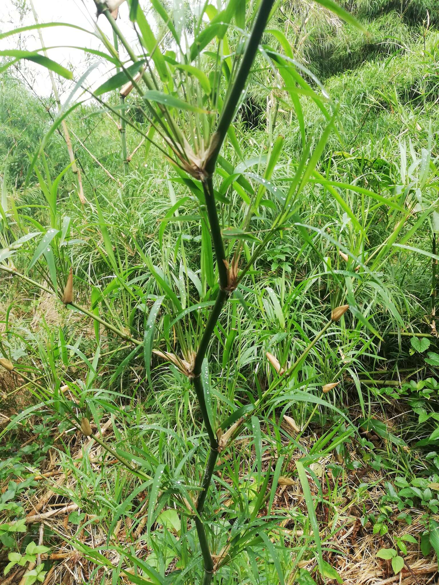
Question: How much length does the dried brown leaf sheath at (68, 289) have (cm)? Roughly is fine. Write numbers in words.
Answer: six centimetres

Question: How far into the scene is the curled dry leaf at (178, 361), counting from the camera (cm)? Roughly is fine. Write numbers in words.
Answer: sixty-two centimetres

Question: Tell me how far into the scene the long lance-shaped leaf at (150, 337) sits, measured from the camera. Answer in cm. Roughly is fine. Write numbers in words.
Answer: sixty-two centimetres

